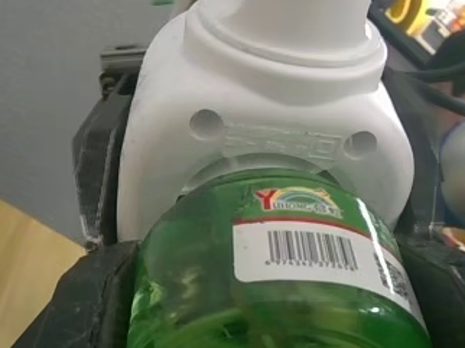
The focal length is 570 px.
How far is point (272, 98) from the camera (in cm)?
9.0
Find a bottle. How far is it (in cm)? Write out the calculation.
Position in the image: (279, 309)
Edges: (130, 321), (423, 321)
Span in the image = 423 - 130 = 293 px
Real span ≈ 3.8 cm
Distance from the camera = focal length × real span / span in the image = 570 × 3.8 / 293 = 7.4 cm
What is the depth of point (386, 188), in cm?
9.9
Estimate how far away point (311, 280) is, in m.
0.069
